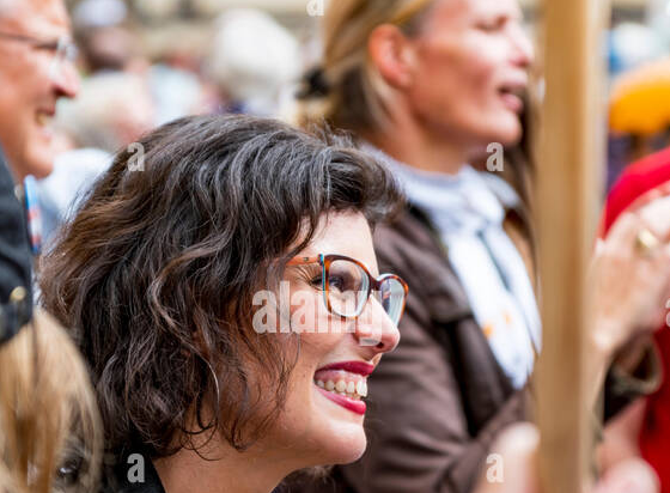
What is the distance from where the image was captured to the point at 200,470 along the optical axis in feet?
8.10

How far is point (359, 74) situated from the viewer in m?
3.92

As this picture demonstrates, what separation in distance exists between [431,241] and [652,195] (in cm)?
45

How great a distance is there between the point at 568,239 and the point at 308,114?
2.47 meters

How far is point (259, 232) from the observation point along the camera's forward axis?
2.55 meters

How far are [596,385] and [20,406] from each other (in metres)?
0.54

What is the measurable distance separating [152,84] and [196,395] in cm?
998

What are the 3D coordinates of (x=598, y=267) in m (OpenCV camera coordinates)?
(0.51, 0.04, 3.34)

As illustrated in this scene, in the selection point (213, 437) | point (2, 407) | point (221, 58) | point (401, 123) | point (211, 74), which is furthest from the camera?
point (211, 74)

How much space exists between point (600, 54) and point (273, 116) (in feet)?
4.80

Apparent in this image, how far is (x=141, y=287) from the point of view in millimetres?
2511

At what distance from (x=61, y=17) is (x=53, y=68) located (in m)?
0.13

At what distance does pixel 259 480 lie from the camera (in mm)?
2532

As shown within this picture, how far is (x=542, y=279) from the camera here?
54.2 inches

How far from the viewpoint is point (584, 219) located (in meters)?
1.32

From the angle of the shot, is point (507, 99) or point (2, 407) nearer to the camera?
point (2, 407)

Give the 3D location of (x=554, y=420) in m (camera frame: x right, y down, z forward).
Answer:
(0.17, 0.13, 1.32)

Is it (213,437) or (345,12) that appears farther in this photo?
(345,12)

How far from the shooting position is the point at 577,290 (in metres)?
1.32

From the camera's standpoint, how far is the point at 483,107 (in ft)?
12.9

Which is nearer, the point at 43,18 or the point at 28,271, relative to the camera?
the point at 28,271

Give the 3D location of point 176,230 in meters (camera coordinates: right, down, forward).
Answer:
(-0.23, -0.02, 2.54)

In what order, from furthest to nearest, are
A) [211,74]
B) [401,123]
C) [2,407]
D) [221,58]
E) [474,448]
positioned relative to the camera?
[211,74] → [221,58] → [401,123] → [474,448] → [2,407]
